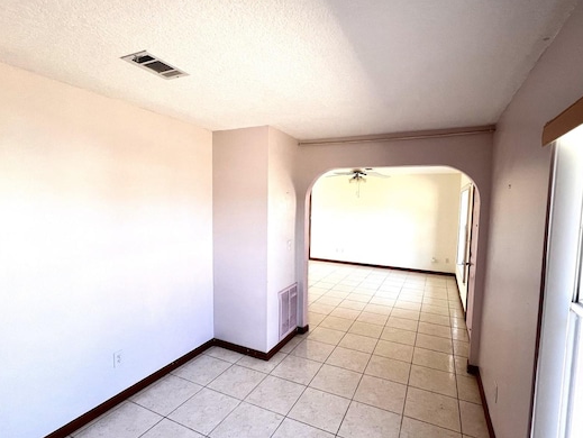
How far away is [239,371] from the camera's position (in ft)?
8.91

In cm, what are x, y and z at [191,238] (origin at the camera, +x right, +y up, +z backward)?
(-102, -21, -290)

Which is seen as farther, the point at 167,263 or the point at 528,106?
the point at 167,263

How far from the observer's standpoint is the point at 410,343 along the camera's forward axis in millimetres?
3173

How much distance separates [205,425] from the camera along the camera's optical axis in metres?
2.04

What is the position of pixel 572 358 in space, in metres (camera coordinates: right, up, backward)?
(1.15, -0.57, -1.07)

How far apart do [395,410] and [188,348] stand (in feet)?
6.75

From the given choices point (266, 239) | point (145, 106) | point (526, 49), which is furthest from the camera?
point (266, 239)

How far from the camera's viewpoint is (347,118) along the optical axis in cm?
246

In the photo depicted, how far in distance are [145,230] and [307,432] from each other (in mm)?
2043

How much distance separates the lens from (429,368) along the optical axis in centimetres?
268

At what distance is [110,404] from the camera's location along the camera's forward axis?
222cm

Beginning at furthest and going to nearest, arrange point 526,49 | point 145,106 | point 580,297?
1. point 145,106
2. point 526,49
3. point 580,297

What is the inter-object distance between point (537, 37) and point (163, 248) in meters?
2.89

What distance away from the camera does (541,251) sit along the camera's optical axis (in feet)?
3.82

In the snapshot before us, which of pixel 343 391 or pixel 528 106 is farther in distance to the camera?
pixel 343 391

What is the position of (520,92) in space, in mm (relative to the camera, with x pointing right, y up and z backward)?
(1429, 784, -1661)

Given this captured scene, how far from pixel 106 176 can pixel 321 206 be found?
5724mm

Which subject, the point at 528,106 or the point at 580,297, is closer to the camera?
the point at 580,297

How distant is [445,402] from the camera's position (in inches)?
87.0

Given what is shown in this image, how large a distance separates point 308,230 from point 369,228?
378 centimetres

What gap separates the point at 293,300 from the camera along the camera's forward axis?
132 inches

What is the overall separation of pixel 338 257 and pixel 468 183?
375 centimetres
